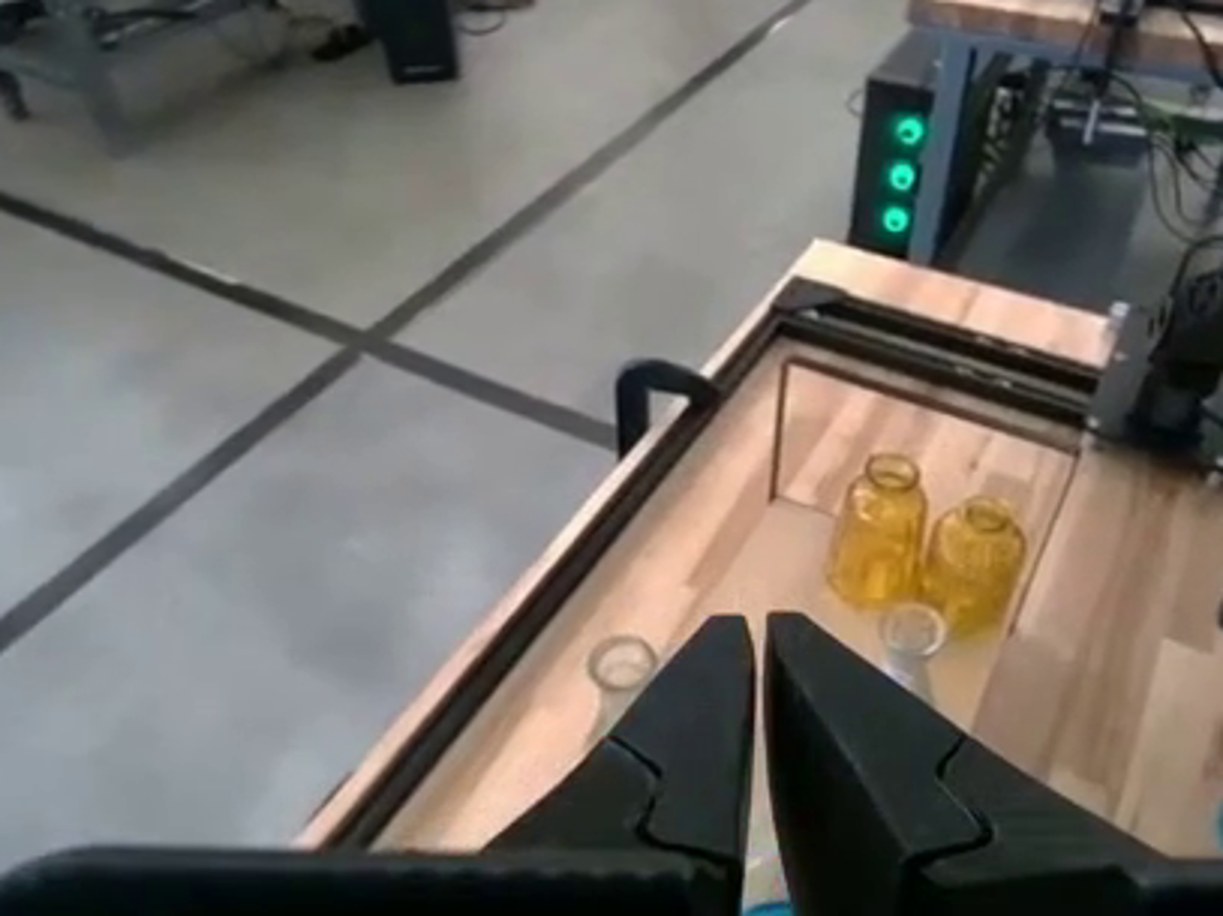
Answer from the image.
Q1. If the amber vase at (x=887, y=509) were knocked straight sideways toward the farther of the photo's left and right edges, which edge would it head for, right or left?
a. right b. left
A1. b

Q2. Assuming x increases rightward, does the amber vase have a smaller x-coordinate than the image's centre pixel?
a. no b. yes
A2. a

